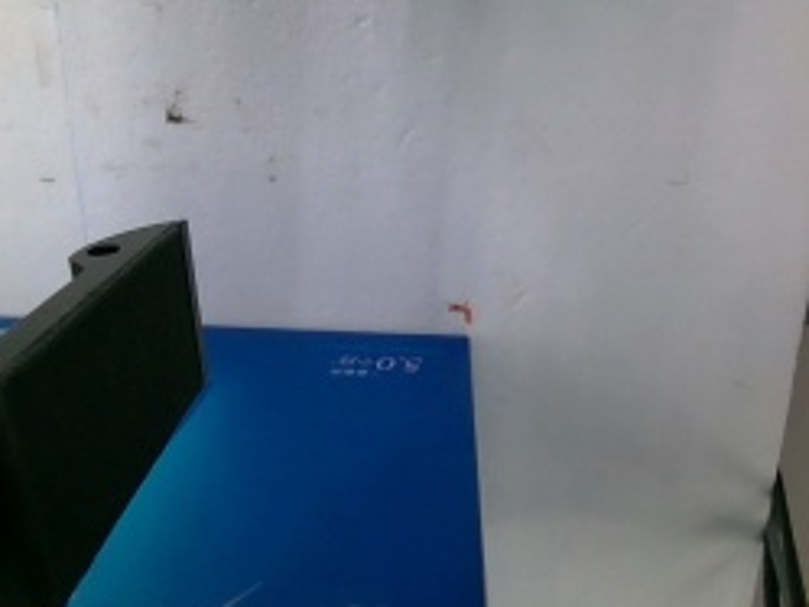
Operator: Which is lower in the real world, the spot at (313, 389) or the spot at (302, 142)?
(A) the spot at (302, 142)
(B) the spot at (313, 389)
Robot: A
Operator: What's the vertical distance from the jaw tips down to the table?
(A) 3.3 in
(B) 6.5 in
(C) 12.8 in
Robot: B
